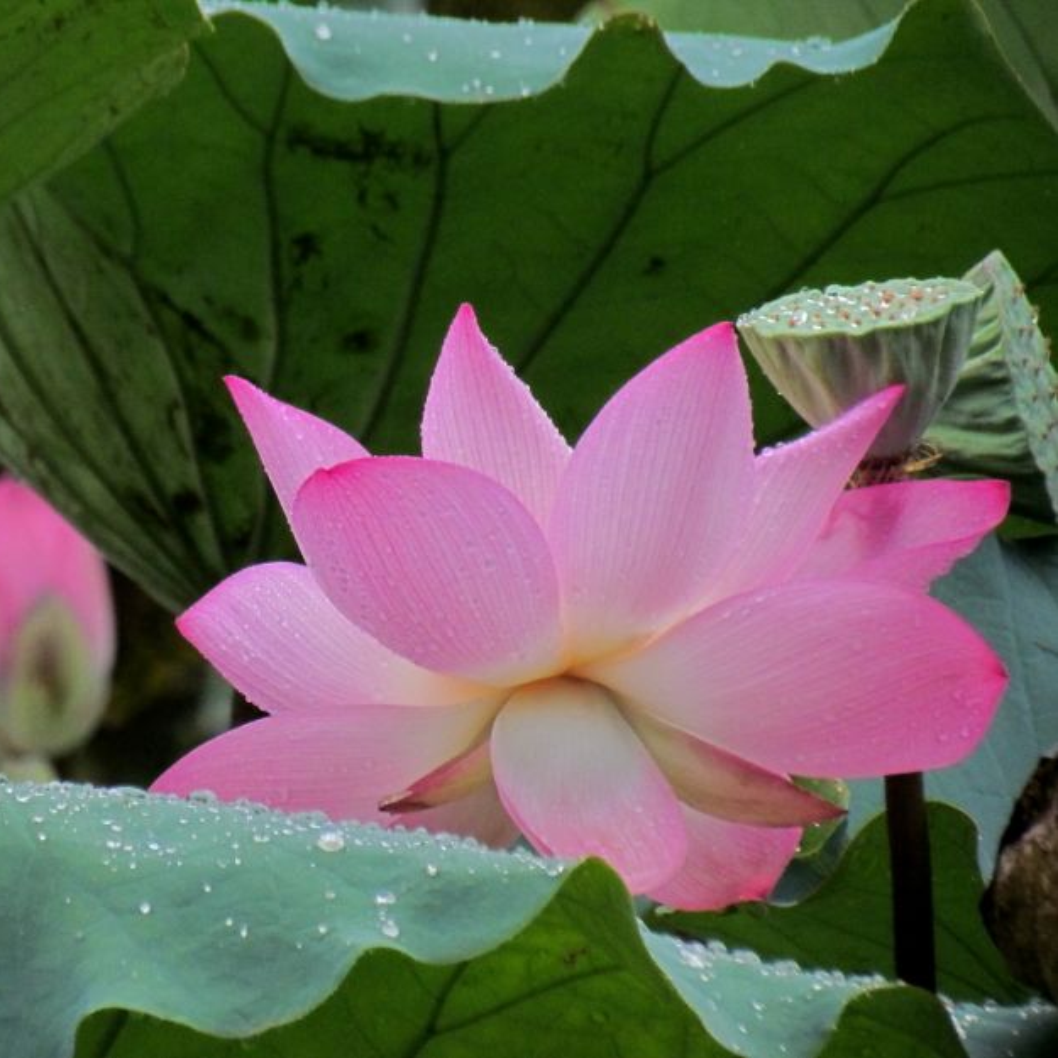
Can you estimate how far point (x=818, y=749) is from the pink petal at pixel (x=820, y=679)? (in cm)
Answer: 1.9
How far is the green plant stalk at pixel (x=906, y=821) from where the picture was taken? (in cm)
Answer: 99.9
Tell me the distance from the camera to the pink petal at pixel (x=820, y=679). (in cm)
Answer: 95.8
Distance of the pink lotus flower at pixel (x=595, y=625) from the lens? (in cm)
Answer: 97.2
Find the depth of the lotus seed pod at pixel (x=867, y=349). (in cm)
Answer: 96.6
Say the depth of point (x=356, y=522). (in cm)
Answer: 94.9
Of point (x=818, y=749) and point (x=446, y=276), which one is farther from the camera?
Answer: point (x=446, y=276)
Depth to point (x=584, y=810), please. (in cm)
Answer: 97.0
